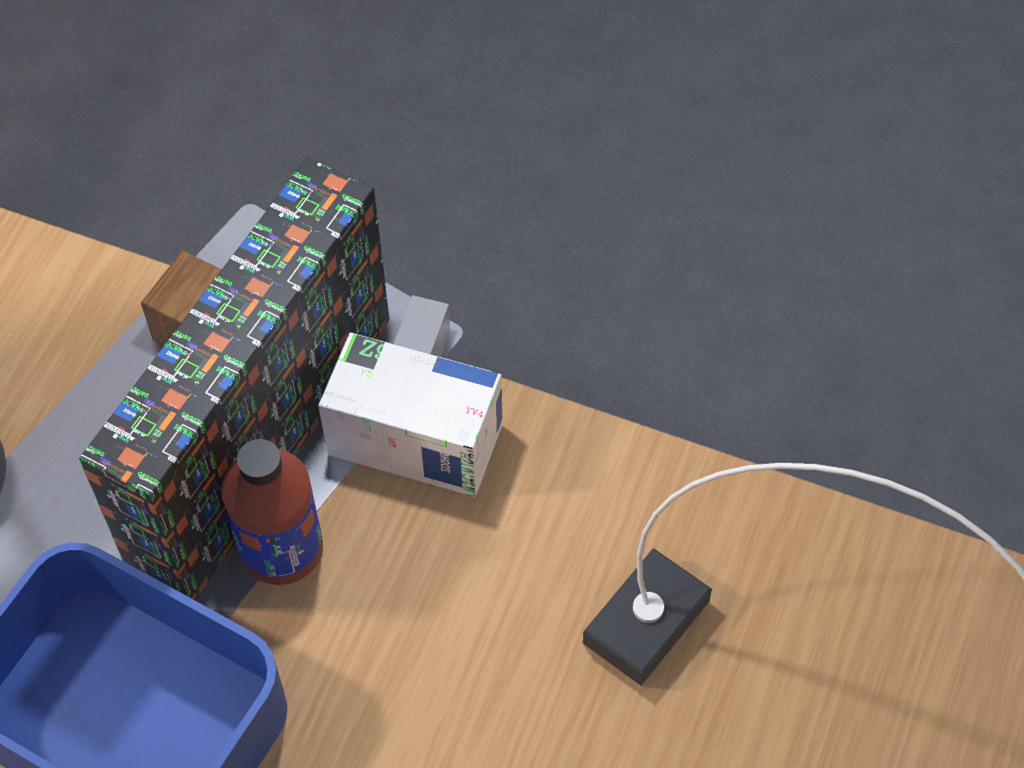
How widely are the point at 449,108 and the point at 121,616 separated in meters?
1.440

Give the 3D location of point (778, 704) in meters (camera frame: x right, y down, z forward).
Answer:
(0.194, 0.234, 1.394)

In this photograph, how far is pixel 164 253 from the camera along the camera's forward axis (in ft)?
8.573

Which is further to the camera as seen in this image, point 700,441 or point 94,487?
point 700,441

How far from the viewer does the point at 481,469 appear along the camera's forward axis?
1473 millimetres

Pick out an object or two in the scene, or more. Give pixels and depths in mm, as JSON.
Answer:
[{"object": "bottle", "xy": [272, 513], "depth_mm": 1355}]

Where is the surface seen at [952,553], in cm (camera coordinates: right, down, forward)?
(33.5, 12.9, 145.5)

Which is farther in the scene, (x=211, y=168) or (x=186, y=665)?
(x=211, y=168)

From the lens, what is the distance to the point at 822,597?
4.715 feet

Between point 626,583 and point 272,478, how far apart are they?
0.276 metres

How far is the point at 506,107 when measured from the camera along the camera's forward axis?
2736 millimetres

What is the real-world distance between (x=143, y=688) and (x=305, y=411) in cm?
24.2

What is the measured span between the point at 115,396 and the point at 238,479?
0.730 ft

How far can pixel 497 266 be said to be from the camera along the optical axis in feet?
8.523

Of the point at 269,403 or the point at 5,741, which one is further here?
the point at 269,403

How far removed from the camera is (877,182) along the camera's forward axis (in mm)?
2664

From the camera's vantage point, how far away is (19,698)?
139.7 cm

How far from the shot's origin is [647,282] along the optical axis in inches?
101.67
